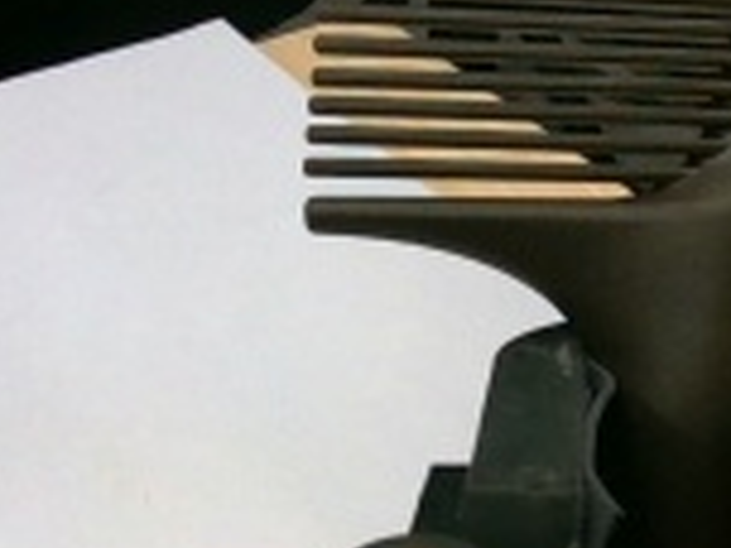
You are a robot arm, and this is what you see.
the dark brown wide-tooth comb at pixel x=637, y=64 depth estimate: 0.090m
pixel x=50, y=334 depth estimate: 0.427m
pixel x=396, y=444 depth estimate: 0.378m
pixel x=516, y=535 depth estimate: 0.071m
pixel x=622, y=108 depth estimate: 0.090m
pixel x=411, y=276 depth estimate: 0.444m
